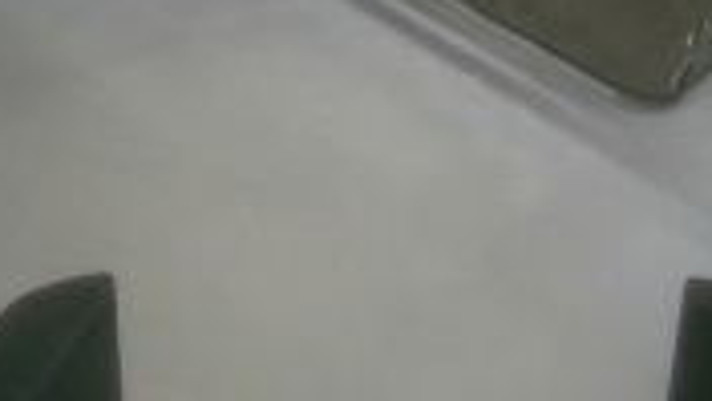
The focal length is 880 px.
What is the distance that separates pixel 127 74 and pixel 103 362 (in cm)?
20.0

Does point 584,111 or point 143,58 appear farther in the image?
point 143,58

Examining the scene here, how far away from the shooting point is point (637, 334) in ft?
0.689

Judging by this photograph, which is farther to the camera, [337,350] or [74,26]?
[74,26]

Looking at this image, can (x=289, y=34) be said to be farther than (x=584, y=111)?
Yes

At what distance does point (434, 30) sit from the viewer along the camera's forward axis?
11.38 inches

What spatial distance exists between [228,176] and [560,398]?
10.9cm

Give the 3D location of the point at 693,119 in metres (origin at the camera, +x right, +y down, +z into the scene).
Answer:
(0.096, -0.023, 0.258)

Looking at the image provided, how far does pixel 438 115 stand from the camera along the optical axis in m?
0.262

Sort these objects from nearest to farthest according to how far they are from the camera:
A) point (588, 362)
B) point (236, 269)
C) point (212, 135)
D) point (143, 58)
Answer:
point (588, 362) → point (236, 269) → point (212, 135) → point (143, 58)

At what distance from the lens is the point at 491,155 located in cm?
25.1

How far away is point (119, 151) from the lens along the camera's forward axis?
255 millimetres

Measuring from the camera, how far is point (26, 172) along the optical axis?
0.251m

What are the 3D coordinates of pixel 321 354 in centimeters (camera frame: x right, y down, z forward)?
(-0.8, 3.7, 20.8)

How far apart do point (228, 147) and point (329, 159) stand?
0.098ft

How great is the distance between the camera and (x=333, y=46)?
285mm

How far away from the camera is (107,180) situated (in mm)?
248

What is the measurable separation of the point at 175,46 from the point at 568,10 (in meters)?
0.122

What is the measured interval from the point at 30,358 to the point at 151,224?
160mm

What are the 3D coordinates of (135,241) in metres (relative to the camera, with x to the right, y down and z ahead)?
(-0.059, 0.011, 0.232)

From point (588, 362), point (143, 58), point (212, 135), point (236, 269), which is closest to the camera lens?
point (588, 362)

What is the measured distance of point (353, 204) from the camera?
23.9cm

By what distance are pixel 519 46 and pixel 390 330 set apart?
11.3cm
